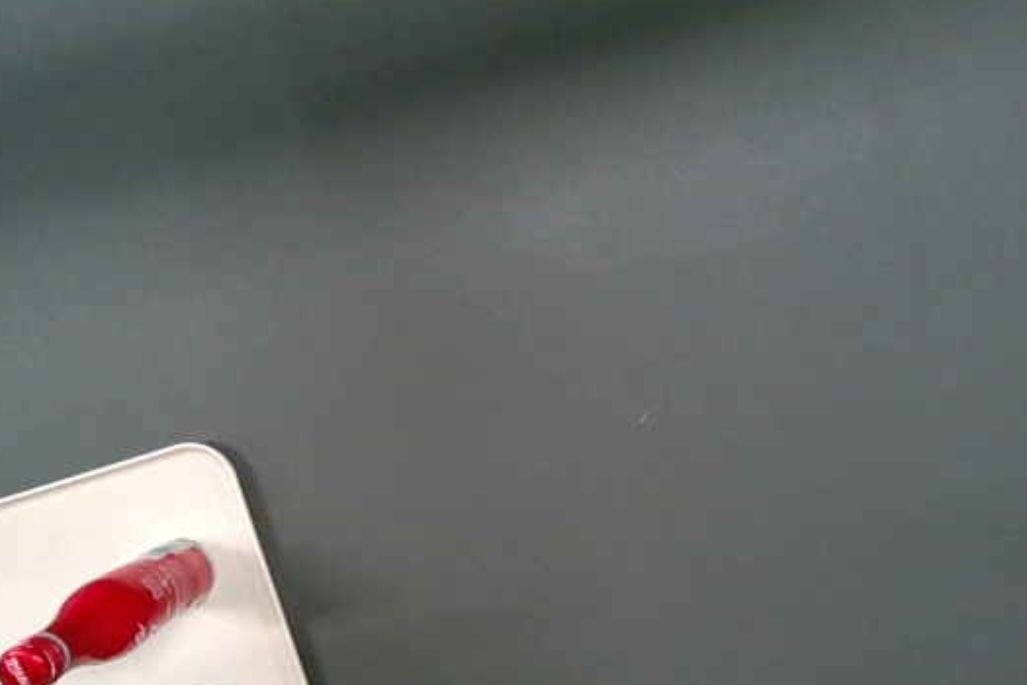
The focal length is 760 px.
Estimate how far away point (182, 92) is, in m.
0.54
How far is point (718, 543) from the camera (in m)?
0.56
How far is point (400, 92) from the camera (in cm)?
53.2
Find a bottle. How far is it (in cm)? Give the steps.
Position in the image: (106, 617)
Edge pixels: (86, 584), (123, 655)
Span in pixels = √((123 - 86)² + (655 - 584)²) = 80 px
True span ≈ 5.0 cm
Depth = focal length · true span / span in pixels = 760 · 5.0 / 80 = 47.5 cm
